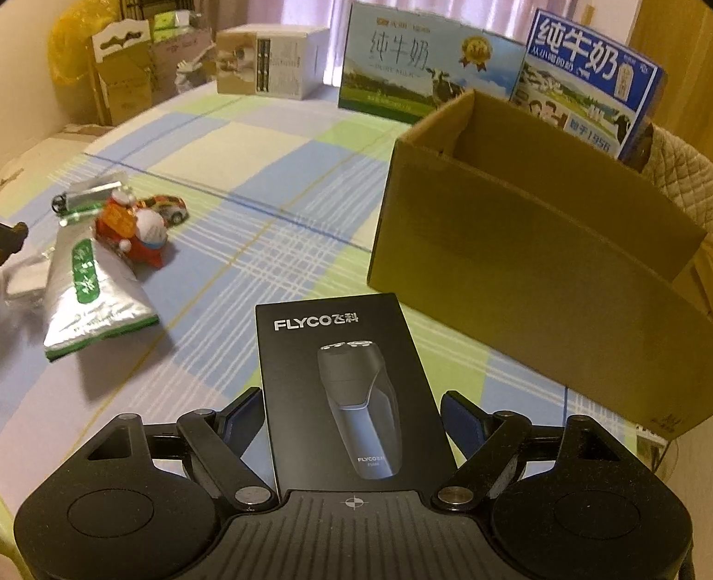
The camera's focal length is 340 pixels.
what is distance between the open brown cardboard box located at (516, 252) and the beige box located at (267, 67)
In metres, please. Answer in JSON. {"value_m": 0.556}
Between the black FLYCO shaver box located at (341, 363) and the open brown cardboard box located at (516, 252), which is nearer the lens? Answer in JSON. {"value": "black FLYCO shaver box"}
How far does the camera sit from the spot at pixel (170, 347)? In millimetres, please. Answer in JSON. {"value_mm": 215}
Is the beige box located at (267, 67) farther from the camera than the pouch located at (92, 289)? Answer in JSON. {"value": true}
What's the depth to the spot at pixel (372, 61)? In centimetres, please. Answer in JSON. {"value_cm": 46.8}
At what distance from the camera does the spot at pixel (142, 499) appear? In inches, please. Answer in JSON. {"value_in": 1.8}
